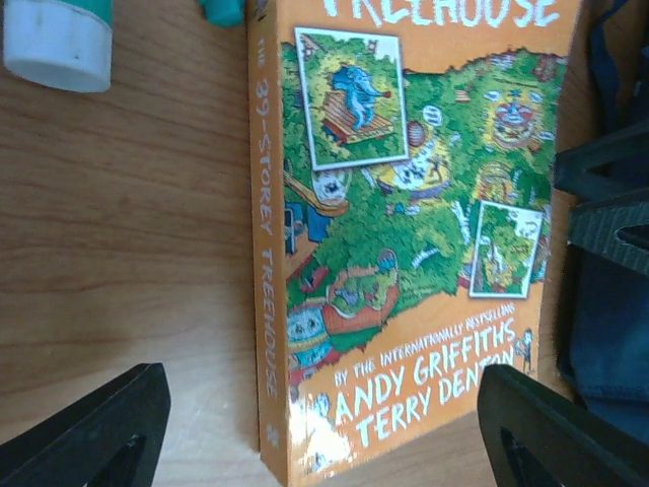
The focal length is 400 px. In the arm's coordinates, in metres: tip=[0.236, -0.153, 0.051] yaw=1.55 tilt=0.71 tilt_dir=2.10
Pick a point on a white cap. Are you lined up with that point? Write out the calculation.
White cap: pixel (61, 46)
Going straight down, the gripper lands at: (278, 361)
Error right in the image: about -0.050 m
Error up in the image: about 0.076 m
Image right, in the arm's axes = (cos(yaw), sin(yaw)) = (cos(1.55), sin(1.55)) = (0.021, 1.000)
Image up, in the arm's axes = (-sin(yaw), cos(yaw)) = (-1.000, 0.021)
Move = error right * image right + error up * image up = -0.050 * (0.021, 1.000) + 0.076 * (-1.000, 0.021) = (-0.077, -0.048) m
Goal = tip + move = (0.236, -0.153) + (-0.077, -0.048) = (0.159, -0.201) m
Distance to move = sqrt((-0.077)^2 + (-0.048)^2) = 0.091 m
Lined up (within 0.02 m)? 0.091 >= 0.02, so no
